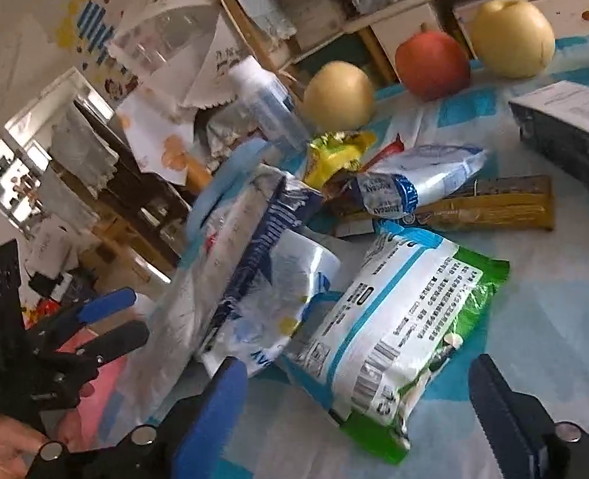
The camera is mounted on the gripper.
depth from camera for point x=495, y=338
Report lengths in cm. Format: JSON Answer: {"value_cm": 13.3}
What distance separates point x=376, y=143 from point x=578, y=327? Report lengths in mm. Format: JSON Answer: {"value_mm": 255}
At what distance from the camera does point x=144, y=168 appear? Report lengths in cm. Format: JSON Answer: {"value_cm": 129.6}
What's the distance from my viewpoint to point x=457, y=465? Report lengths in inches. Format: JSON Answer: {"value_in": 4.2}
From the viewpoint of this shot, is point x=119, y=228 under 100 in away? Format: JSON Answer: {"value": true}
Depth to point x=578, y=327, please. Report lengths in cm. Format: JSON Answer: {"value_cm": 10.9}
